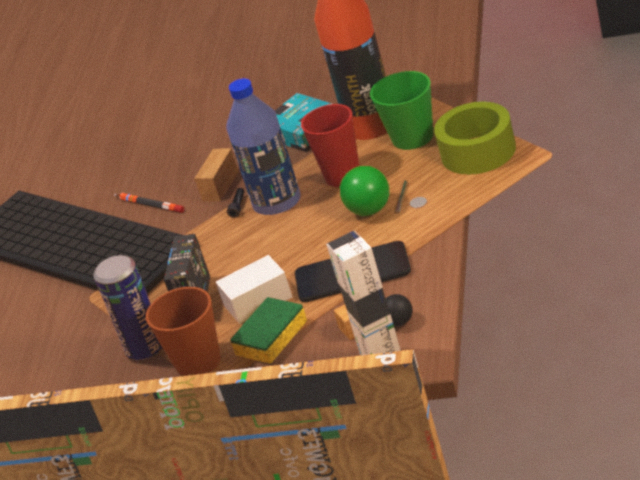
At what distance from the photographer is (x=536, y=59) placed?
14.110 ft

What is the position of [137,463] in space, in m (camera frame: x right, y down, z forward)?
(-0.197, 0.241, 1.910)

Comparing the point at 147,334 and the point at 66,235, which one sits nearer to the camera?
the point at 147,334

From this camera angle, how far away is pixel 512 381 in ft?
11.147

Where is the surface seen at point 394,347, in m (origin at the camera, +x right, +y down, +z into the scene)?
(0.088, 0.126, 2.083)

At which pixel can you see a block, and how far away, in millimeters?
[253,287], 2230 millimeters

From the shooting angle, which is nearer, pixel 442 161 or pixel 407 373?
pixel 407 373

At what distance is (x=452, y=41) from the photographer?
2.676 m

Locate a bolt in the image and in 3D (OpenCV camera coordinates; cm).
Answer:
[235, 204], at (-11.6, -4.9, 243.2)

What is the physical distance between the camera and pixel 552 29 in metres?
4.394

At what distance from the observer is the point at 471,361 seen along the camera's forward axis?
3.473m

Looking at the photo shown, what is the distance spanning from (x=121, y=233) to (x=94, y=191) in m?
0.162

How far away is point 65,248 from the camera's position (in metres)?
2.450

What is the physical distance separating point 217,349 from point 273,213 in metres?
0.301

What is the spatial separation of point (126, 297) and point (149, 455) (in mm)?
320

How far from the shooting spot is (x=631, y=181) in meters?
3.814

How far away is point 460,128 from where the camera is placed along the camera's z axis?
243.7 centimetres

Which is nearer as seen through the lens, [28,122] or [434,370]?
[434,370]

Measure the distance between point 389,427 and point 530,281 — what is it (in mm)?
1827
